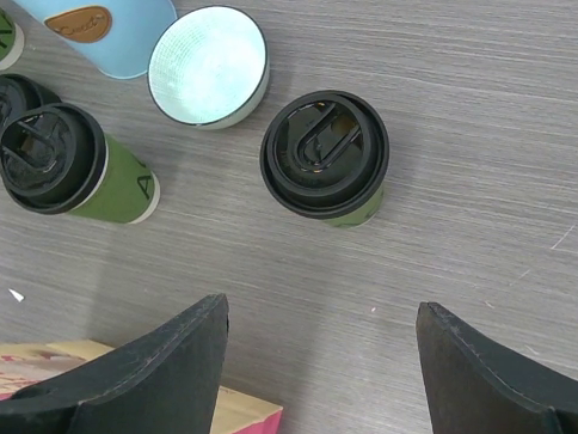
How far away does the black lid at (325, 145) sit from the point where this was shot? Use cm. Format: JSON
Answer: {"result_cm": 30.6}
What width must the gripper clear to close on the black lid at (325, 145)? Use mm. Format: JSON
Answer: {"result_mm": 88}
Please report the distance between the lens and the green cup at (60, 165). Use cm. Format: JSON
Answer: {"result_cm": 34.6}
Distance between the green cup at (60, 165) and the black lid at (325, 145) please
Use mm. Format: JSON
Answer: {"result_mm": 202}
